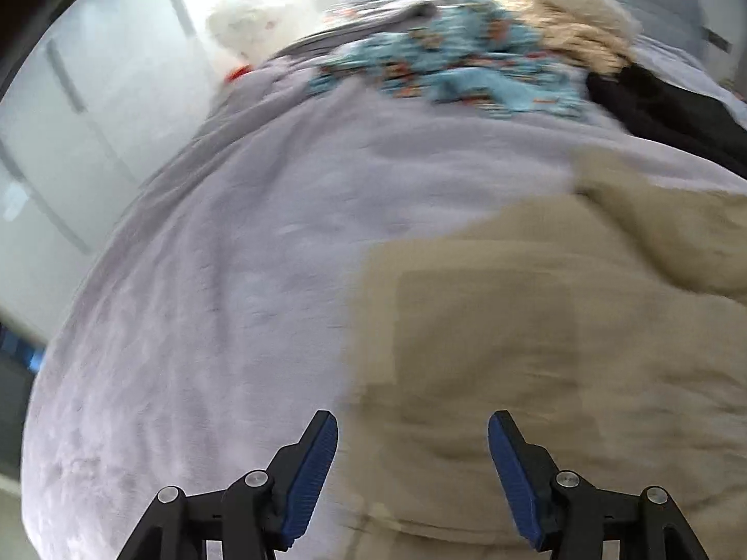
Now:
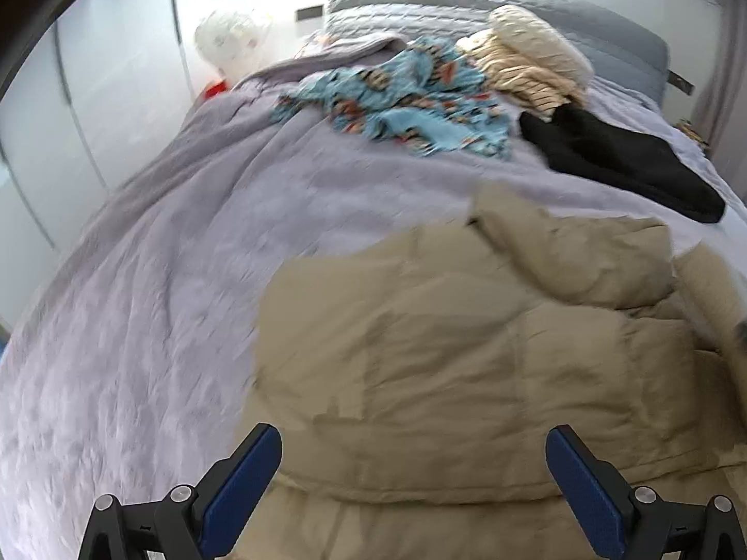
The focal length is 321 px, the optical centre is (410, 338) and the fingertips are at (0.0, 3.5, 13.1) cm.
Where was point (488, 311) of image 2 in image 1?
[630, 304]
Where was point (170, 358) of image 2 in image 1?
[233, 374]
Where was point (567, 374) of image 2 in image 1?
[709, 375]
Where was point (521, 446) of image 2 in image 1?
[675, 462]
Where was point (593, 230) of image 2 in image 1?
[701, 205]
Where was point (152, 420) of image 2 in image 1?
[217, 449]
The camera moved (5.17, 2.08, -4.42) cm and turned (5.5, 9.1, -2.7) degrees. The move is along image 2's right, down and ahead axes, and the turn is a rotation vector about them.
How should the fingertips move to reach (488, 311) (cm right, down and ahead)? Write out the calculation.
Match in image 1: (630, 304)
Lens distortion: too large to triangulate
Estimated depth ≈ 22.5 cm
Right of the camera = (x - centre x) · depth / focal length = (488 - 410) · 22.5 / 321 = 5.5 cm
Down from the camera = (y - centre y) · depth / focal length = (311 - 338) · 22.5 / 321 = -1.9 cm
Offset = (right, down, depth) - fingertips = (5.5, -1.9, 22.5) - (0.0, 3.5, 13.1) = (5.5, -5.4, 9.4) cm
Between the fingers? no
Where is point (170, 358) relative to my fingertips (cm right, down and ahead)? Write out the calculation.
Match in image 1: (233, 374)
Lens distortion: large, but it mostly cancels out here
Without the rotation = (233, 374) rotated by (-5.5, -9.1, 2.7) degrees = (153, 401)
Disparity in y = 401 - 358 = 43 px
Pixels from centre = 401 - 338 = 63 px
Depth = (focal length · move down - pixels from centre · move ahead) / disparity = (321 · 2.08 - 63 · (-4.42)) / 43 = (667.68 - (-278.46)) / 43 = 946.14 / 43 = 22.0 cm
Right of the camera ≈ -20.8 cm
Down from the camera ≈ 1.8 cm
Offset = (right, down, depth) - fingertips = (-20.8, 1.8, 22.0) - (0.0, 3.5, 13.1) = (-20.8, -1.7, 8.9) cm
Between the fingers? no
